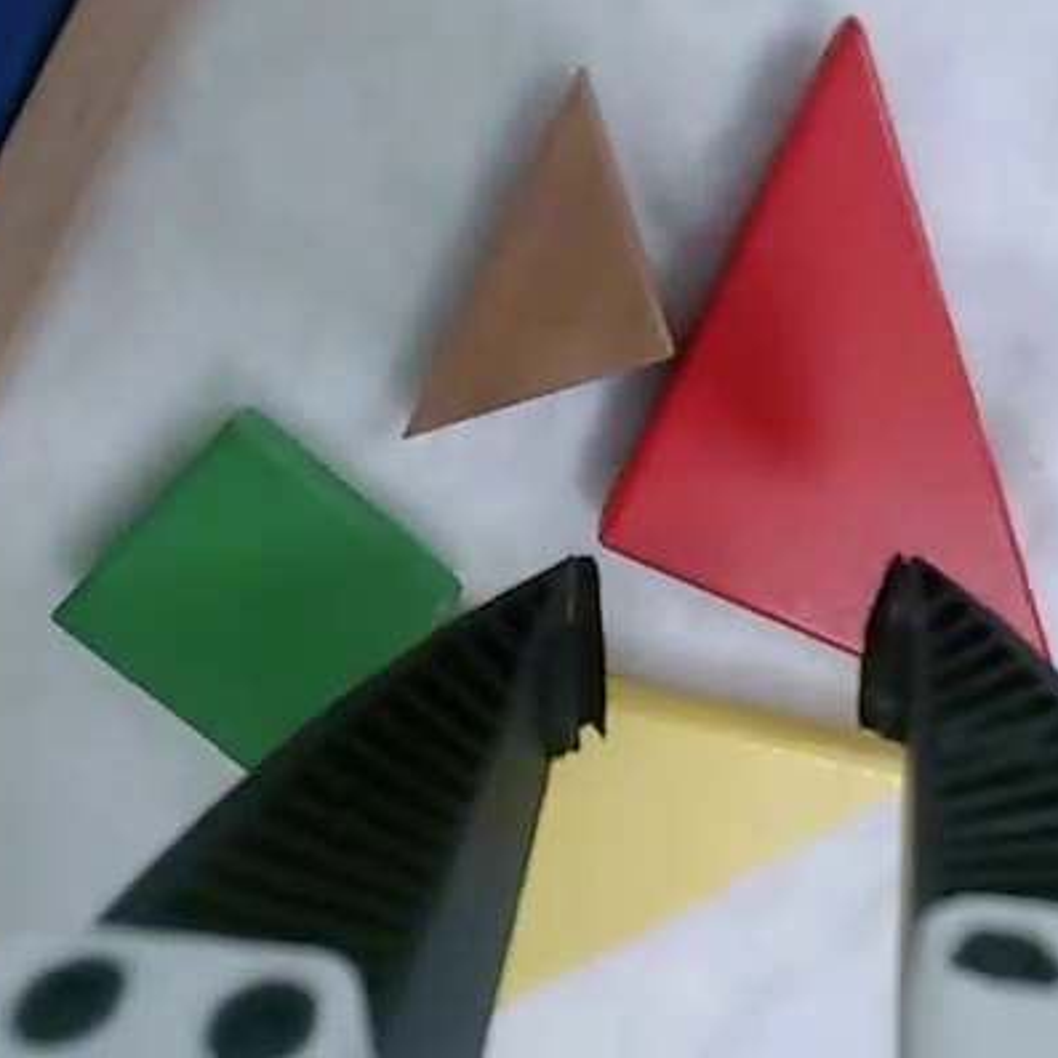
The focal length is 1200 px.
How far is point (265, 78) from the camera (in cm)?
13.7
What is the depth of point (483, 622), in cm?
11.5
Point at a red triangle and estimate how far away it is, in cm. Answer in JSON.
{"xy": [819, 393], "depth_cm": 13.9}
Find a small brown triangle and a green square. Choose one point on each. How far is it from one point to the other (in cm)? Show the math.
Small brown triangle: at (547, 283), depth ~ 13.5 cm
Green square: at (262, 579), depth ~ 14.2 cm
Offset in the image plane ~ 4.8 cm
Depth offset = 14.2 - 13.5 = 0.7 cm
Distance = sqrt(offset in the image plane**2 + depth offset**2) = sqrt(4.8**2 + 0.7**2) = 4.9 cm
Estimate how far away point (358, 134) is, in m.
0.14
